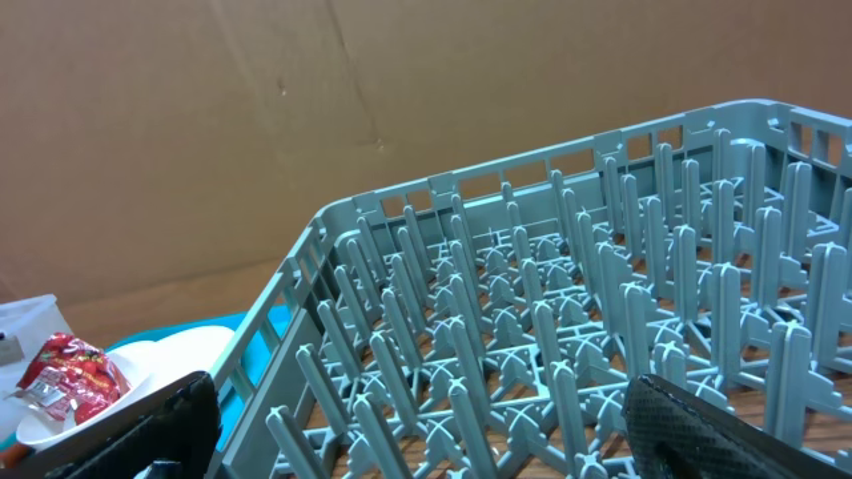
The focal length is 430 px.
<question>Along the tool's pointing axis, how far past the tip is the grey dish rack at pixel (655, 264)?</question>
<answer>24.6 centimeters</answer>
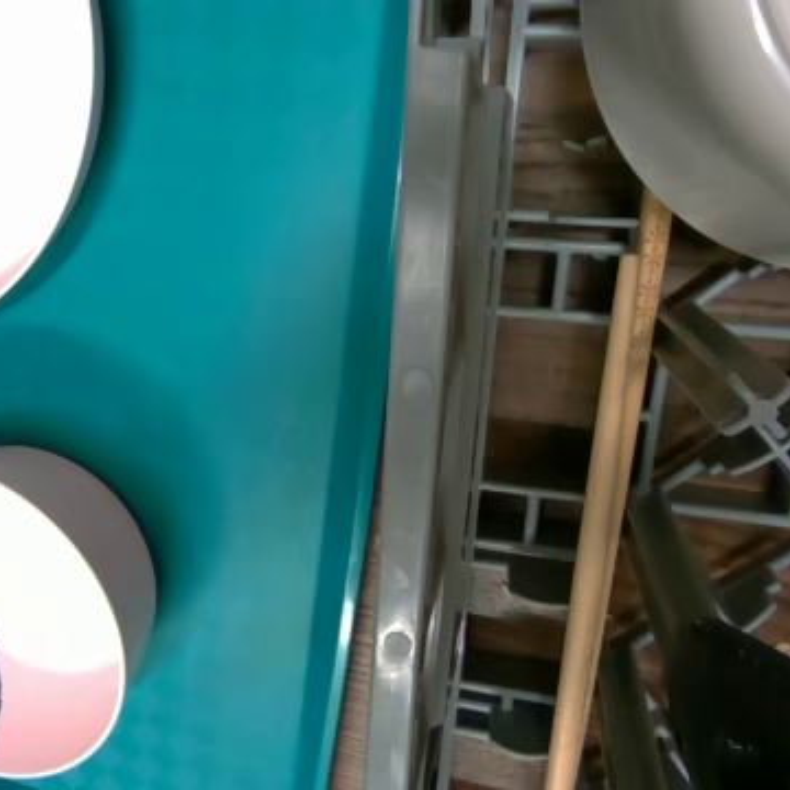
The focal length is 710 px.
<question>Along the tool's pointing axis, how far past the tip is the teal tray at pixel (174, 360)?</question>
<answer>15.4 centimeters</answer>
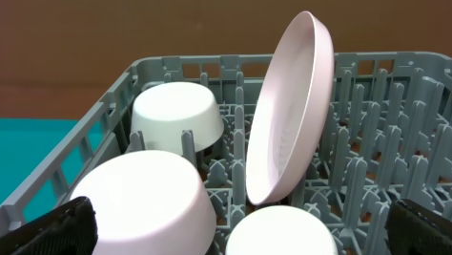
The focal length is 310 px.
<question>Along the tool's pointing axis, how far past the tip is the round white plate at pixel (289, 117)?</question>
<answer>23.0 centimeters</answer>
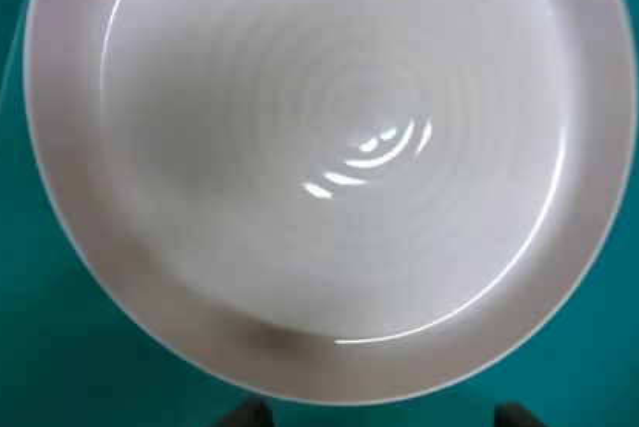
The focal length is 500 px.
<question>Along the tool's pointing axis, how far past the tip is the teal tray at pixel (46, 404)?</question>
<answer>4.8 centimeters</answer>
